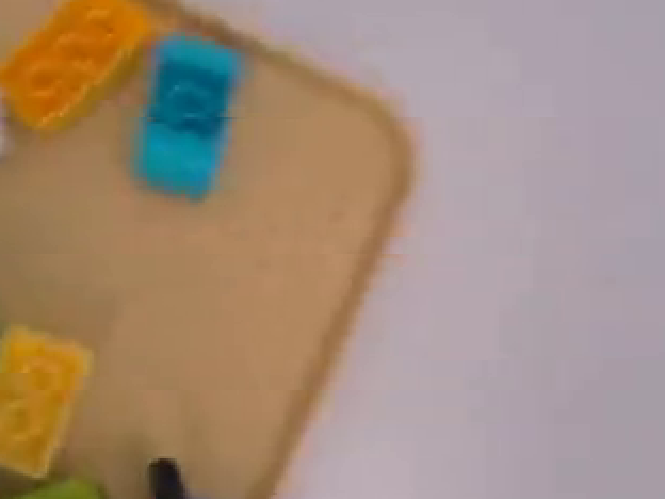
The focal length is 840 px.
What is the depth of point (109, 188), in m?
0.34
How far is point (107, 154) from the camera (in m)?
0.34
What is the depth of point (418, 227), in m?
0.36
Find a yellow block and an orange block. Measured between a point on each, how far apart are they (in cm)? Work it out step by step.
Yellow block: pixel (26, 401), depth ≈ 30.0 cm
Orange block: pixel (73, 52), depth ≈ 32.4 cm
Difference in the image plane ≈ 13.5 cm
Depth difference = 32.4 - 30.0 = 2.4 cm
Distance = sqrt(difference in the image plane^2 + depth difference^2) = sqrt(13.5^2 + 2.4^2) = 13.7 cm
